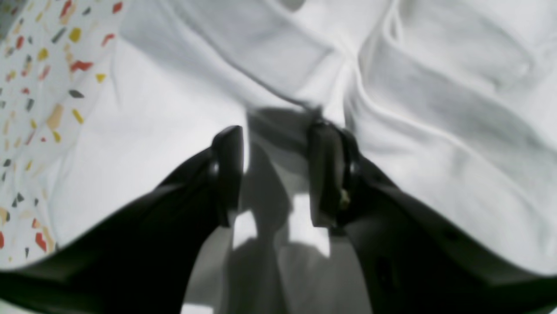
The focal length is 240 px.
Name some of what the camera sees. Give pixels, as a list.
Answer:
- cloth (435, 131)

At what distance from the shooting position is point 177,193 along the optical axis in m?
0.072

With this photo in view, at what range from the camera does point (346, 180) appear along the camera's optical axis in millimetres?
81

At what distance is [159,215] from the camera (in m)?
0.064

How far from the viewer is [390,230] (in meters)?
0.069

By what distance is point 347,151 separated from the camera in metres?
0.083

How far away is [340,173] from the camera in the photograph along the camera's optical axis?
82 millimetres

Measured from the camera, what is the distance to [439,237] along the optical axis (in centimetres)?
5.5

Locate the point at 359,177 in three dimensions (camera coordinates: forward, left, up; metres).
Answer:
(0.081, -0.026, -0.006)

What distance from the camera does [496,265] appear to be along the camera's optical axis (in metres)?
0.048

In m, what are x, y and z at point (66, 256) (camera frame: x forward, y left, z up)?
(0.048, 0.045, -0.020)
